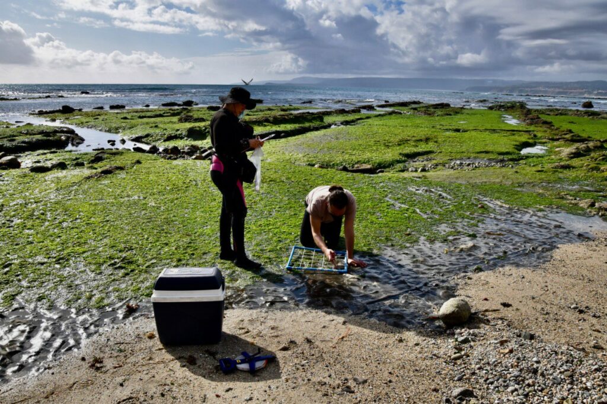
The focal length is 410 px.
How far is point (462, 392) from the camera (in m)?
3.713
